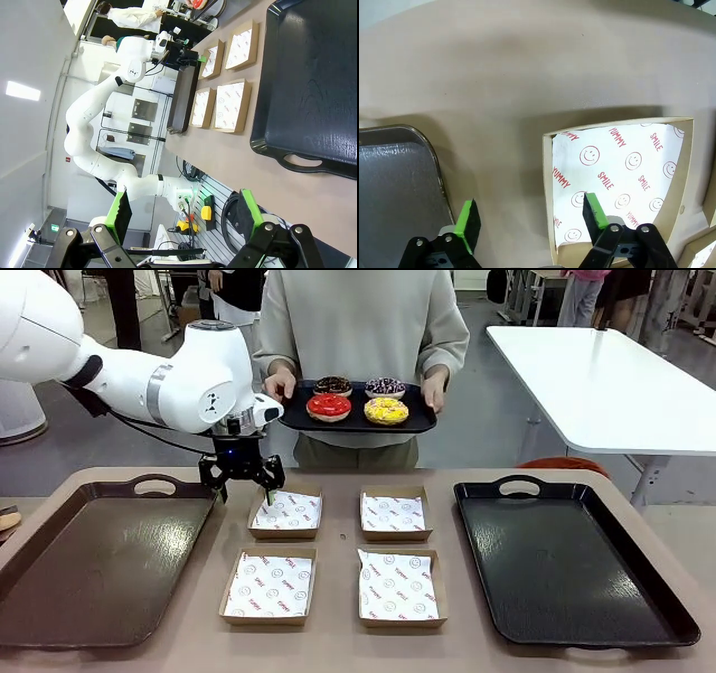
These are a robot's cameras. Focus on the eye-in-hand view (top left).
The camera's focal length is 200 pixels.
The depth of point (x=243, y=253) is 2.9 inches.
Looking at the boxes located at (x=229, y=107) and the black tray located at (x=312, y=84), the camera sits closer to the black tray.
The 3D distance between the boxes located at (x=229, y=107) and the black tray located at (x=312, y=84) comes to 11.0 inches.
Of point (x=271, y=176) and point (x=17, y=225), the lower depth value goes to point (x=271, y=176).
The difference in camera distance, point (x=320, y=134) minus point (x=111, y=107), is -138.7 inches.
